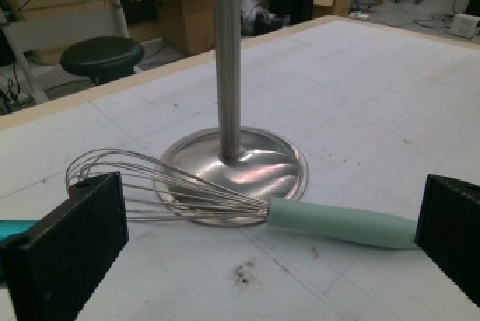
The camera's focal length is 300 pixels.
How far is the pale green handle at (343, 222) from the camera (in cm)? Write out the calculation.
Physical span ~ 2.1 cm
Edges: (341, 237), (346, 208)
Apparent span = sqrt((346 - 341)**2 + (237 - 208)**2) = 29 px
Distance from the camera = focal length * physical span / apparent span = 300 * 2.1 / 29 = 21.7 cm
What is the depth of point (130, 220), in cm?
25.0
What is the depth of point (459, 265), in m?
0.07
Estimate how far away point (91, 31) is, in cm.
173.4
